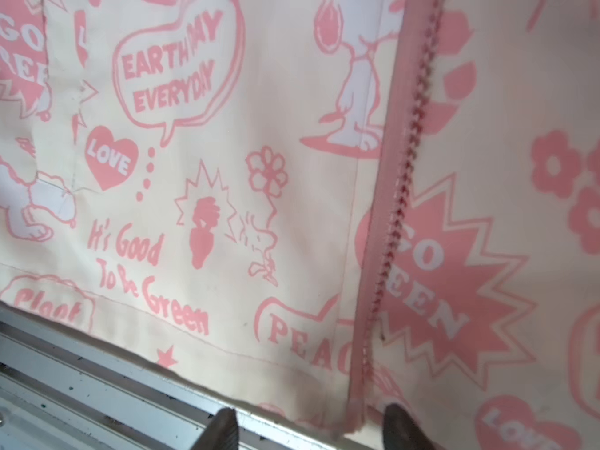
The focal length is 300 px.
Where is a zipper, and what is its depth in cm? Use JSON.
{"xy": [418, 32], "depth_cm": 8.4}
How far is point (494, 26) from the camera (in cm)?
8.1
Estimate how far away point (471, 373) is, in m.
0.095
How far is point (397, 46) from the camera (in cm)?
8.6
